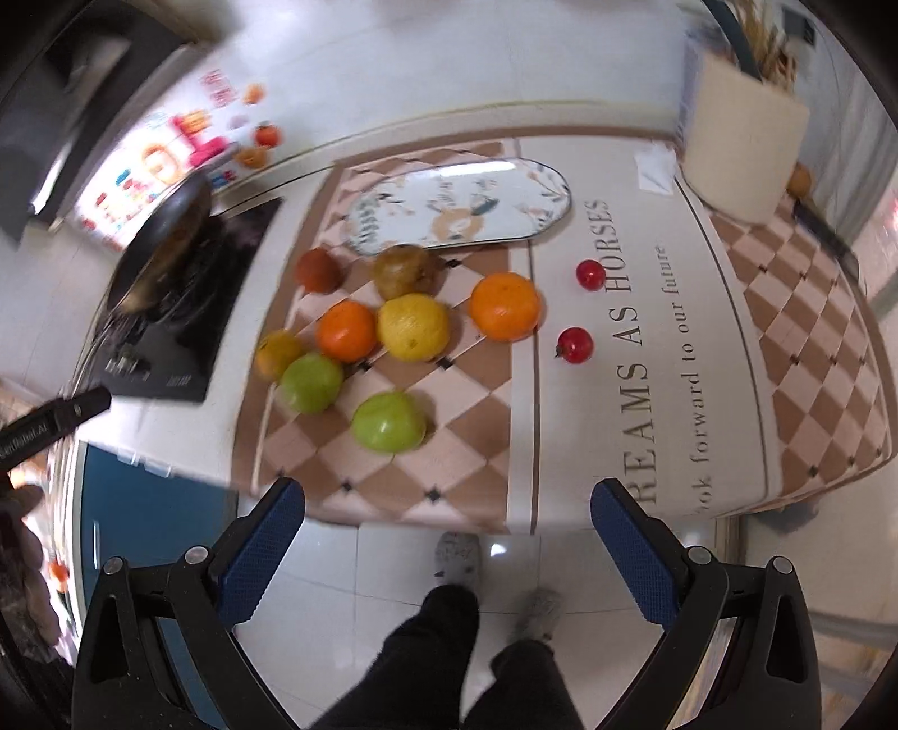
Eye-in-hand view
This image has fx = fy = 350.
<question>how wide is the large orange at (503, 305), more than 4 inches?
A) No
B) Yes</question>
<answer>A)</answer>
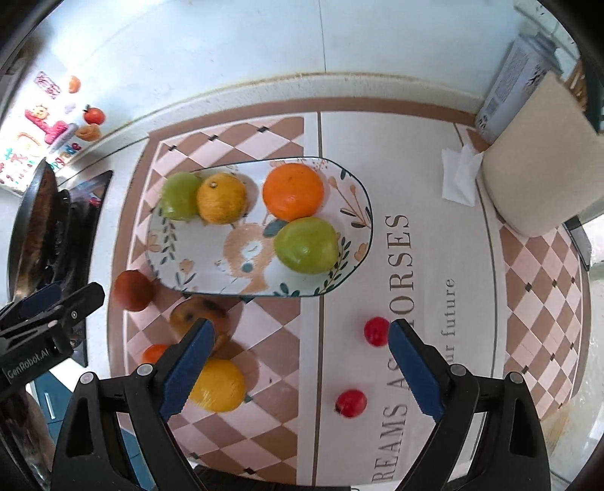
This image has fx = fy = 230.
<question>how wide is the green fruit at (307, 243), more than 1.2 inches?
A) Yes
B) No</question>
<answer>A)</answer>
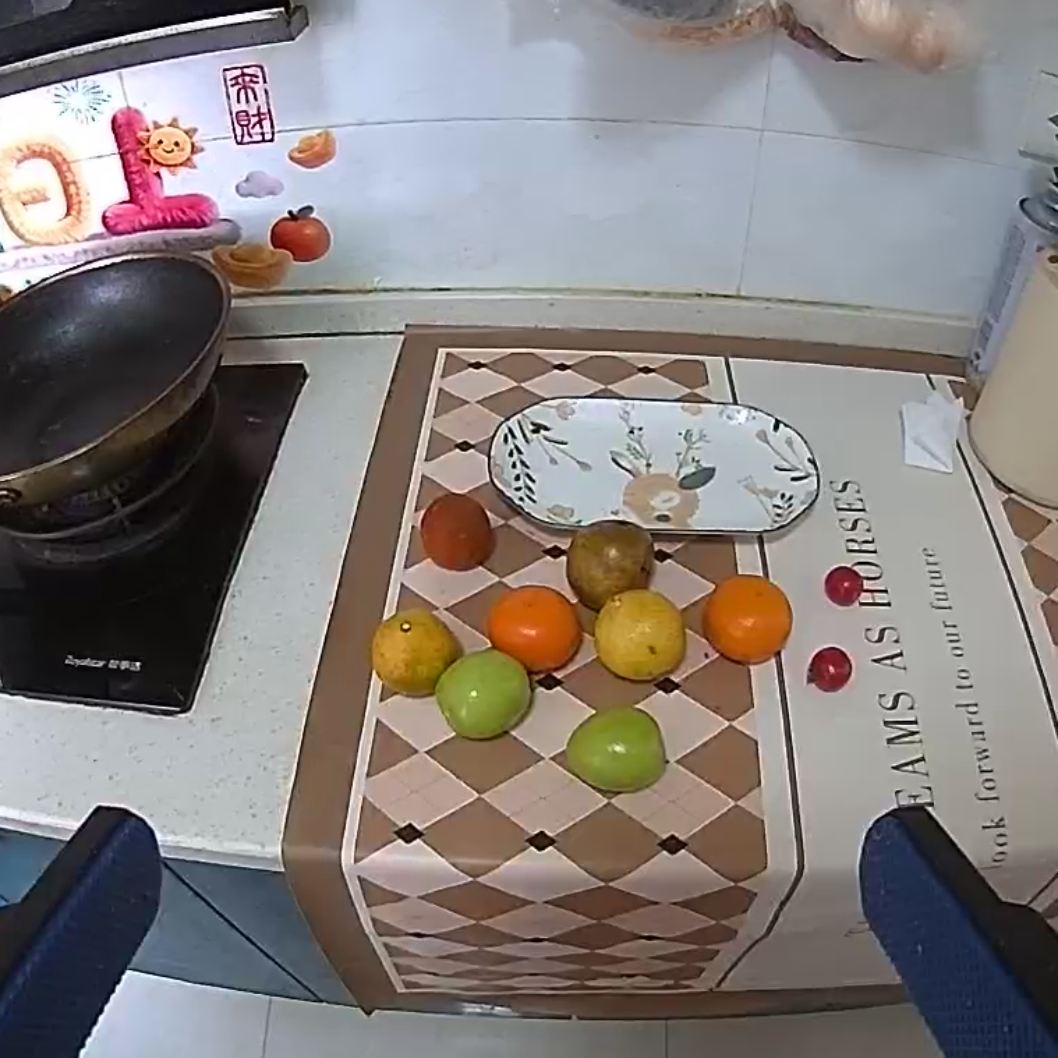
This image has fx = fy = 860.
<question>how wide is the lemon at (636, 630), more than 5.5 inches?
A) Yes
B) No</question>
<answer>B)</answer>
